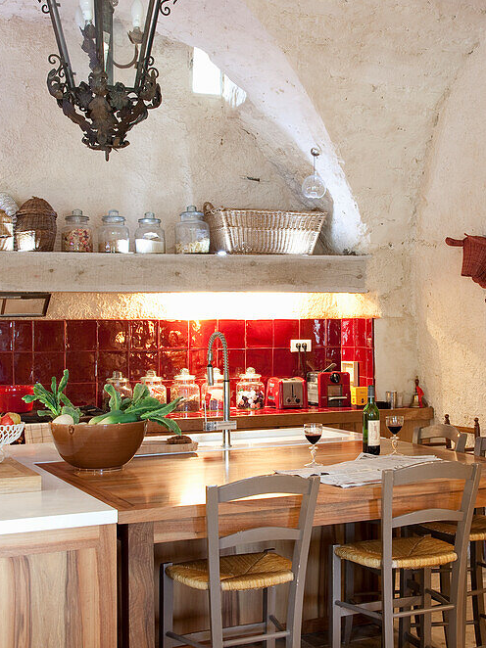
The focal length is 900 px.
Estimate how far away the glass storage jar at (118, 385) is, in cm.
620.7
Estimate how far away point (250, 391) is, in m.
6.52
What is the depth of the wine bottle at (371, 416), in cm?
400.4
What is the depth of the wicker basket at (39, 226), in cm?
580.1
